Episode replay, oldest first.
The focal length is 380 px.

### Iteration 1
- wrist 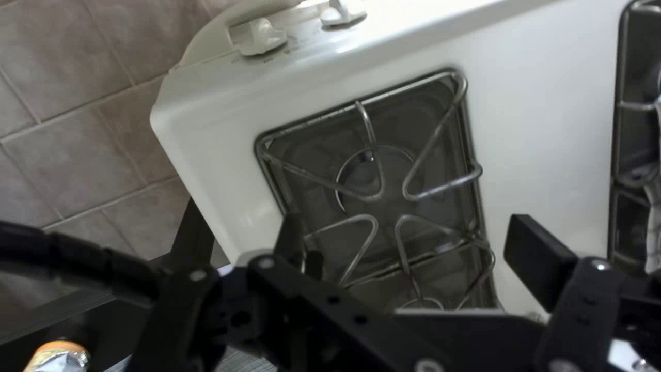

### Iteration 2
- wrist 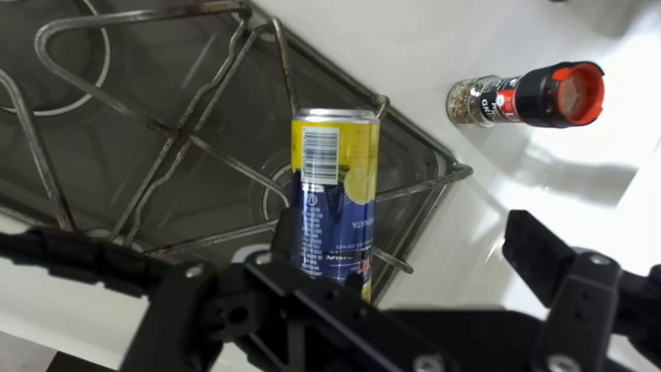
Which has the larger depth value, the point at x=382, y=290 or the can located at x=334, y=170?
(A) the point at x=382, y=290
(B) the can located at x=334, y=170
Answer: (A) the point at x=382, y=290
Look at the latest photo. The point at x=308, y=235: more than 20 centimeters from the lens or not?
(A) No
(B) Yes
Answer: (B) Yes
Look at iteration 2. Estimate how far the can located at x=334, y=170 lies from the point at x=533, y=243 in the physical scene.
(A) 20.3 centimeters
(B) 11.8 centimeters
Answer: (B) 11.8 centimeters
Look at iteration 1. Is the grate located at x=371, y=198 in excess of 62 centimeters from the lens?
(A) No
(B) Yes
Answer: (A) No
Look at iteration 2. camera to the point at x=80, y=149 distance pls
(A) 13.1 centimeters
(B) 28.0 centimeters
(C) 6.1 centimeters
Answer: (B) 28.0 centimeters
